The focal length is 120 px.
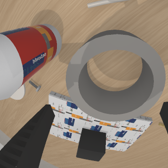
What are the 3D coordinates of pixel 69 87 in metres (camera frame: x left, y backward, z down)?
(0.015, -0.120, 0.004)

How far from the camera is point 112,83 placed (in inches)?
6.36

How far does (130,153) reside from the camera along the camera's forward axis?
10.62 inches

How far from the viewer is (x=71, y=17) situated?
4.93 inches

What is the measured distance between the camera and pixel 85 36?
135mm

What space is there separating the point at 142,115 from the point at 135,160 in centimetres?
24.2

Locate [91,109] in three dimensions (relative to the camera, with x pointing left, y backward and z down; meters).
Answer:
(-0.008, -0.131, 0.030)

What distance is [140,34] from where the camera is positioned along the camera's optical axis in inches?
4.63

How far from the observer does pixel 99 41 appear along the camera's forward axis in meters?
0.09

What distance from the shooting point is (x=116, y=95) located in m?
0.16

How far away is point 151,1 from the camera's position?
9.3cm
